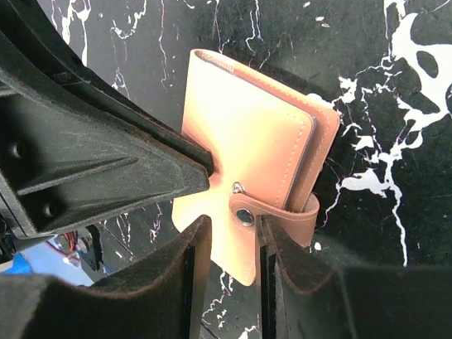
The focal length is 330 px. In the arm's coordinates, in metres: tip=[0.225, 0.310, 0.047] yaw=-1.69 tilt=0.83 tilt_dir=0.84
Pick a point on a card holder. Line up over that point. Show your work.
Card holder: at (269, 136)
Spot straight below the gripper: (245, 212)
Error right in the picture ≈ 0.009 m
Error up in the picture ≈ 0.039 m
Picture right, in the arm's axes = (cos(yaw), sin(yaw)) = (cos(-1.69), sin(-1.69)) = (-0.119, -0.993)
Picture up, in the arm's axes = (-sin(yaw), cos(yaw)) = (0.993, -0.119)
Move = error right × picture right + error up × picture up = 0.009 × (-0.119, -0.993) + 0.039 × (0.993, -0.119) = (0.038, -0.014) m
Target = tip + move = (0.225, 0.310) + (0.038, -0.014) = (0.263, 0.296) m
Distance to move = √(0.038² + (-0.014)²) = 0.040 m
Lined up already (within 0.02 m)? 0.040 ≥ 0.02, so no
